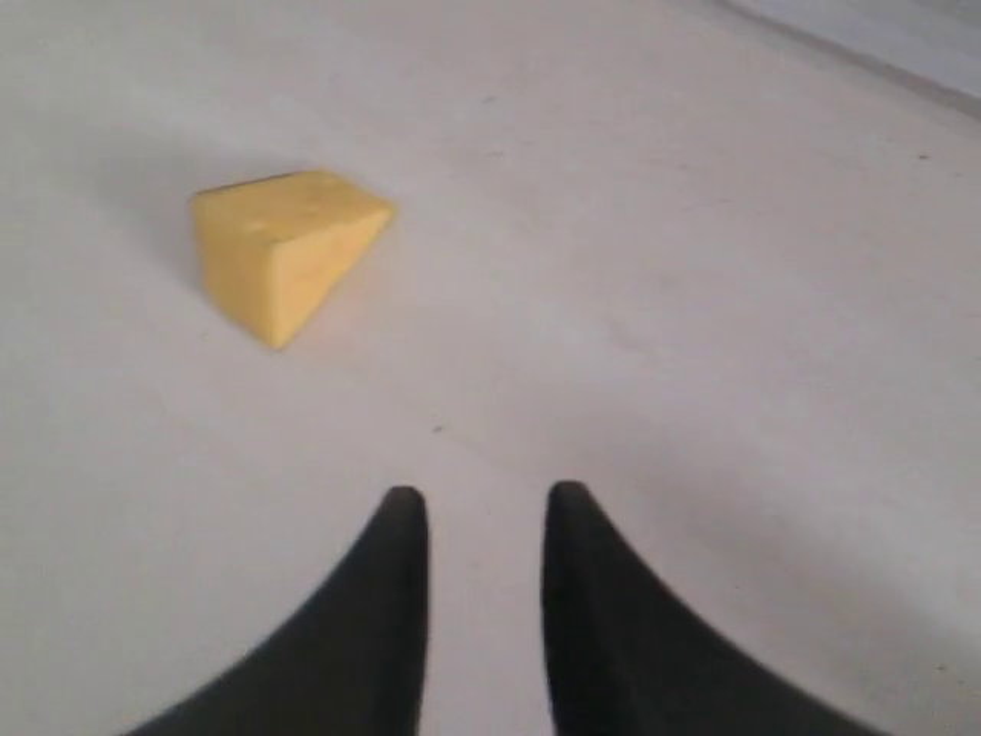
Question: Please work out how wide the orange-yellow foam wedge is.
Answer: Close to 4.8 cm.

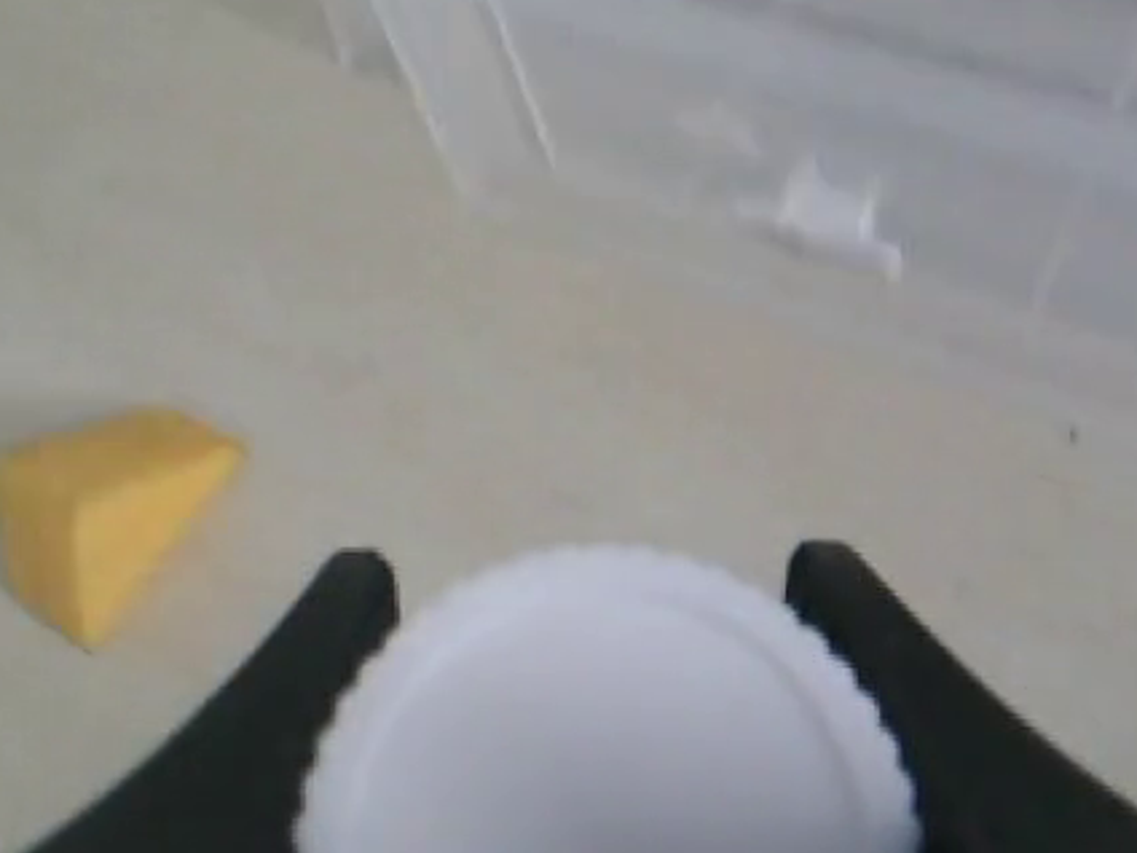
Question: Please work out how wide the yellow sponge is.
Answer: Close to 5.3 cm.

